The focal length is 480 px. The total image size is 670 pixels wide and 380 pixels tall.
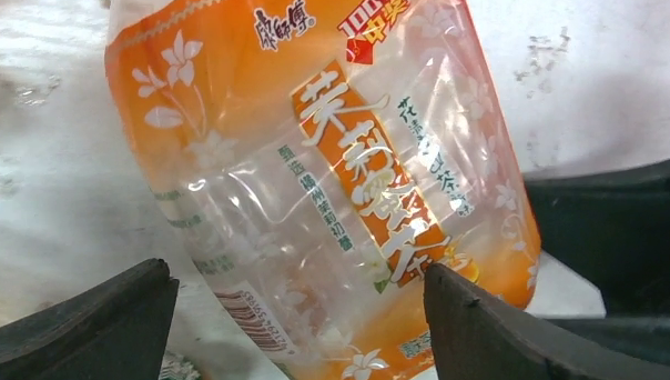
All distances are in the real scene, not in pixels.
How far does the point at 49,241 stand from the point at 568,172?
25.3cm

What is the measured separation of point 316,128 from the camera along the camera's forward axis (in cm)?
12.1

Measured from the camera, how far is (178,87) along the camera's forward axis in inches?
4.30

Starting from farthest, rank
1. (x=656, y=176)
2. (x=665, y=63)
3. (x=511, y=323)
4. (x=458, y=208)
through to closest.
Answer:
(x=665, y=63), (x=656, y=176), (x=458, y=208), (x=511, y=323)

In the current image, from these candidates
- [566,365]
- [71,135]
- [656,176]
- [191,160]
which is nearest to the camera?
[566,365]

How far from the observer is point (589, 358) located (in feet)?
0.254

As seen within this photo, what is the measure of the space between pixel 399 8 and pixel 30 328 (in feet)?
0.358

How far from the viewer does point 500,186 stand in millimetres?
144

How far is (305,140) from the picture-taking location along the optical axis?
0.395ft

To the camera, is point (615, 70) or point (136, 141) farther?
point (615, 70)

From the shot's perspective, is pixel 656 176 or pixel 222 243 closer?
pixel 222 243

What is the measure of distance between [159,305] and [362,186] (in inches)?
2.56

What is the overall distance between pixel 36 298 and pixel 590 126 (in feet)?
0.908

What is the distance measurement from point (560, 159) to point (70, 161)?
235 mm

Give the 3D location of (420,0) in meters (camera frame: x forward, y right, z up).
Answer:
(0.126, 0.022, 0.048)

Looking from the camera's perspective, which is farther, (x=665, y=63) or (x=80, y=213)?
(x=665, y=63)

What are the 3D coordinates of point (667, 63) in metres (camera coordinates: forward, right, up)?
(0.286, 0.190, 0.072)

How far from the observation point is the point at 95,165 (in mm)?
164

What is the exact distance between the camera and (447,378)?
0.119 metres

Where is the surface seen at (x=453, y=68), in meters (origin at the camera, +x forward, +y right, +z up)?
(0.132, 0.031, 0.032)

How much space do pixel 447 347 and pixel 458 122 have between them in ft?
0.196

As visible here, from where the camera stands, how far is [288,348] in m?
0.134

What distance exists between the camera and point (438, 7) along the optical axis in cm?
12.9
